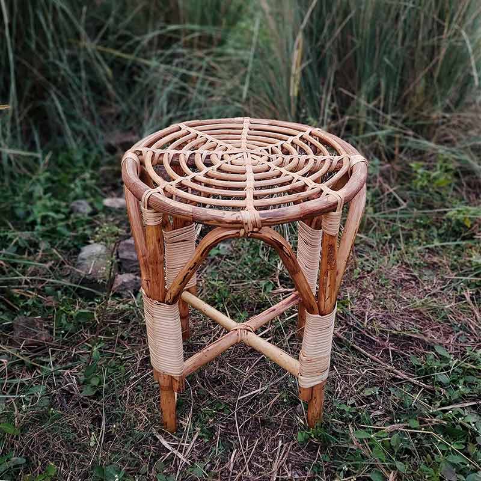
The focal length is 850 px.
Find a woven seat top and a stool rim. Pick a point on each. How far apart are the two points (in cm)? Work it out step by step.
Woven seat top: pixel (243, 171), depth ~ 132.1 cm
Stool rim: pixel (237, 214), depth ~ 120.2 cm
Offset across the image ~ 7.1 cm
Depth offset = 132.1 - 120.2 = 11.9 cm
Total distance = sqrt(offset across the image**2 + depth offset**2) = sqrt(7.1**2 + 11.9**2) = 13.9 cm
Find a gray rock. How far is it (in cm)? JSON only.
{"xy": [92, 266], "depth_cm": 176.6}
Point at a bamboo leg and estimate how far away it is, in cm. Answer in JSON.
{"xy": [156, 293], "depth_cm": 130.9}
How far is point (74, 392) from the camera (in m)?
1.484
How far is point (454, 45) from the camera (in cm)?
203.3
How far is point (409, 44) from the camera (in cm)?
202.1
